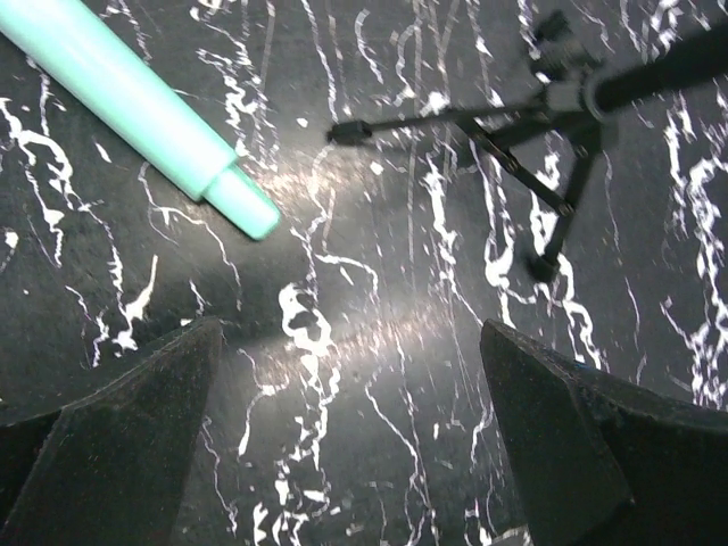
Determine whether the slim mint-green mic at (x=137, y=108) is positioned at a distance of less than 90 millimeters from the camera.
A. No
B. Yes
A
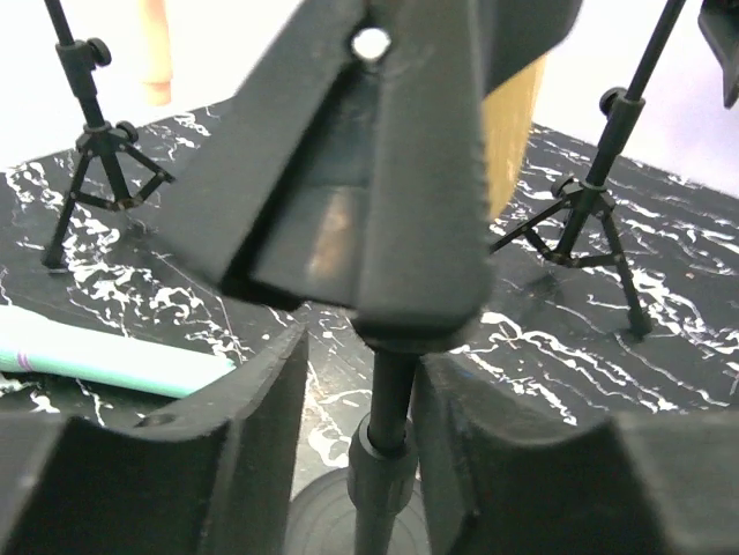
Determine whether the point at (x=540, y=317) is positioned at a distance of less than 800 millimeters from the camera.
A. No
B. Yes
B
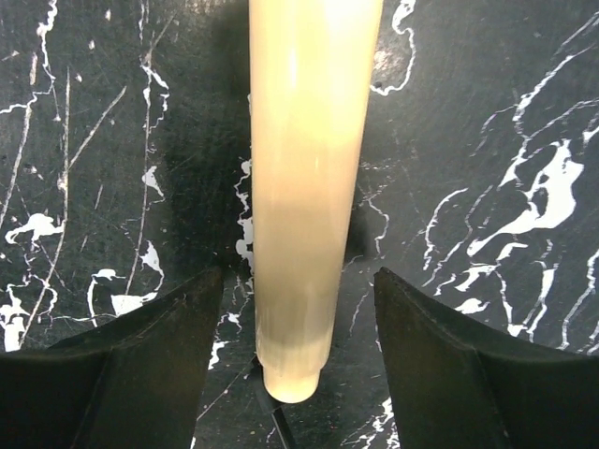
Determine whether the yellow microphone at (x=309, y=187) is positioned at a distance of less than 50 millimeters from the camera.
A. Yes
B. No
B
